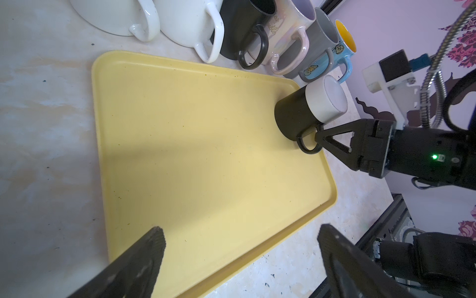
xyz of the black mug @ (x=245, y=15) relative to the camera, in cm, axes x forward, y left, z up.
[24.5, -0.7, 17.5]
